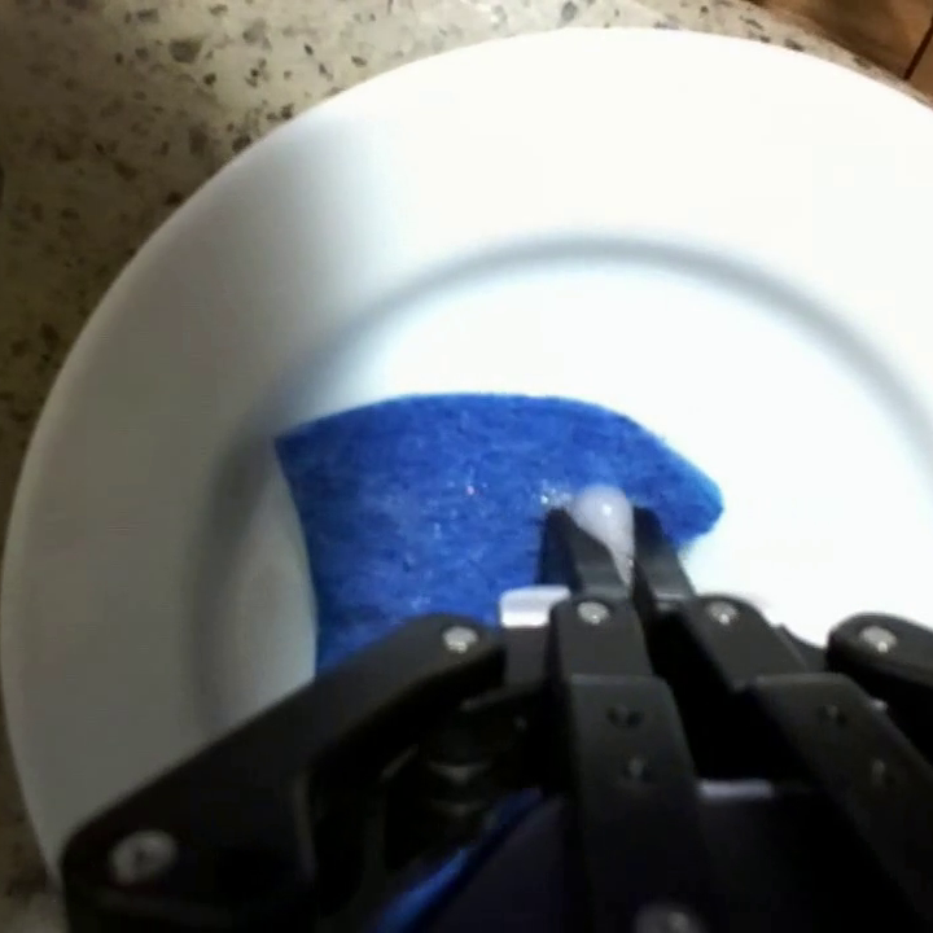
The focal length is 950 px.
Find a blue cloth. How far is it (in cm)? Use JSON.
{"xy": [420, 504], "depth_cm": 17.1}
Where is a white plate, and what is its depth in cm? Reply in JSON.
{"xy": [626, 144], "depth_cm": 16.6}
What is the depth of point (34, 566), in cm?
16.7
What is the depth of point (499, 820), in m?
0.123
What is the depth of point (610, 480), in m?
0.173
